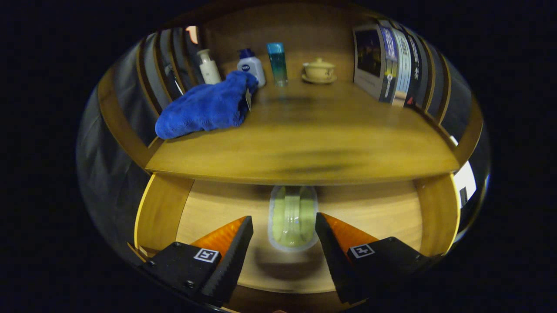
Of the cream pump bottle at <209, 68> and the countertop at <304, 143>, which has the smaller depth?
The countertop.

farther from camera: the saucer at <319, 81> than pixel <326, 115>?
Yes.

Which has the lower depth value, the blue towel at <204, 108> or the tall teal bottle at <277, 63>?
The blue towel.

